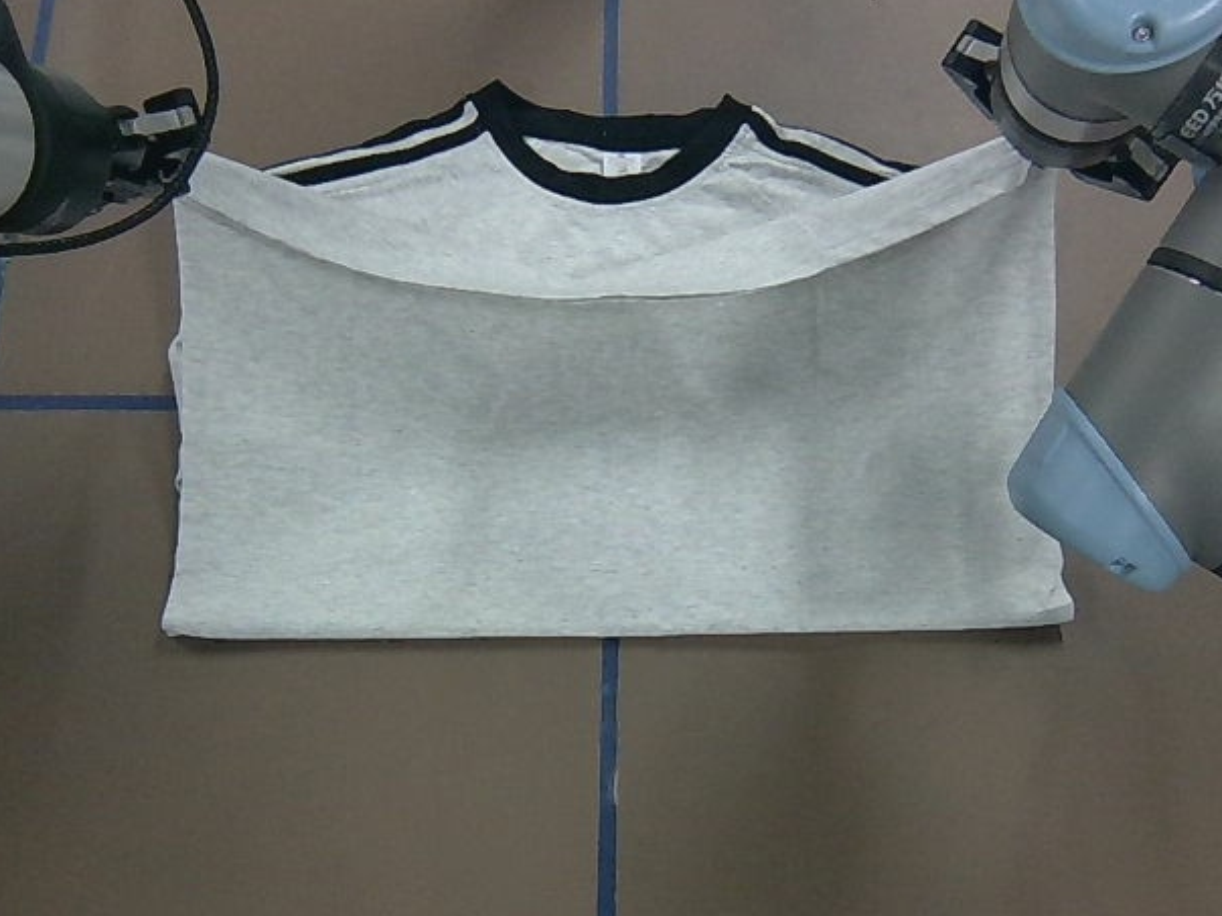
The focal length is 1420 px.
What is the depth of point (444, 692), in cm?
83.1
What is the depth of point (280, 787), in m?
0.81
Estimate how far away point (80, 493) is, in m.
0.88
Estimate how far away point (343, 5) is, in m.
1.01
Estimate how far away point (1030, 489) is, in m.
0.54
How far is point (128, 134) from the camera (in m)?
0.66
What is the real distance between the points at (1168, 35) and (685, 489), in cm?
44.6
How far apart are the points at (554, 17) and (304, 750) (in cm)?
55.2
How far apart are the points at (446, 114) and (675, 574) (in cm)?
37.2
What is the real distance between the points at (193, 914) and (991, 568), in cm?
50.2
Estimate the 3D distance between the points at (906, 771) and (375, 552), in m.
0.34
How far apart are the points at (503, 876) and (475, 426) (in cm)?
27.8
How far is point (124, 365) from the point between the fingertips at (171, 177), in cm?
16.8
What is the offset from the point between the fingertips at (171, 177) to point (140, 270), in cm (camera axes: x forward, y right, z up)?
15.9, -7.3, -1.7
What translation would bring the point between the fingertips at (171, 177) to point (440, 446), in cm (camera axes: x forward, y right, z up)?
10.6, 13.2, -13.7
